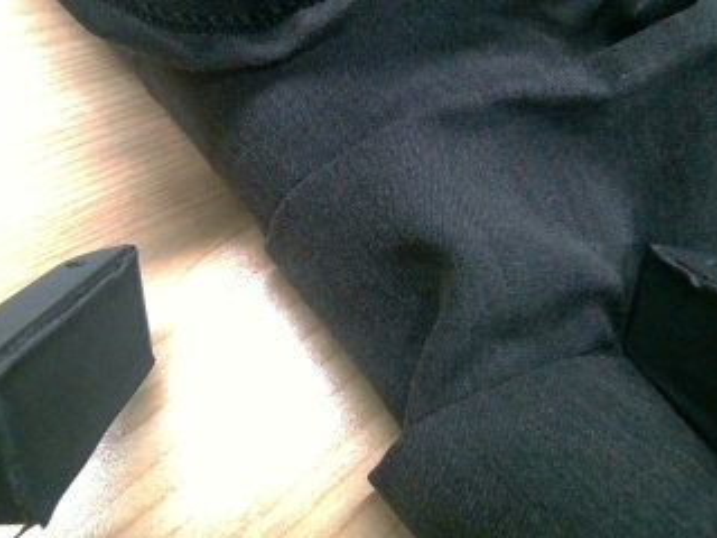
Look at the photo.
1. How far does the camera sit from the garment at pixel (507, 225)? [centimeters] Roughly is fine. Use a full sentence.
In camera coordinates, the garment at pixel (507, 225) has a depth of 10 cm.
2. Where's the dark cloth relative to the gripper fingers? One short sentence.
The dark cloth is to the right of the left finger and runs up to the right finger.
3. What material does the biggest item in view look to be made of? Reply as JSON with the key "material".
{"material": "fabric"}
4. the depth at the point at (390, 395)? [centimeters] Roughly is fine. Use a full sentence.
The distance from the camera to the point at (390, 395) is 9 cm.
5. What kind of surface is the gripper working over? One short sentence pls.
It's a light surface with a wood grain look and a bright glare on it.
6. For the log: distance between the point at (529, 339) and the garment at pixel (507, 225)? [centimeters] Roughly is fine. Use a full sentence.
The point at (529, 339) and the garment at pixel (507, 225) sit about 2 cm from each other.
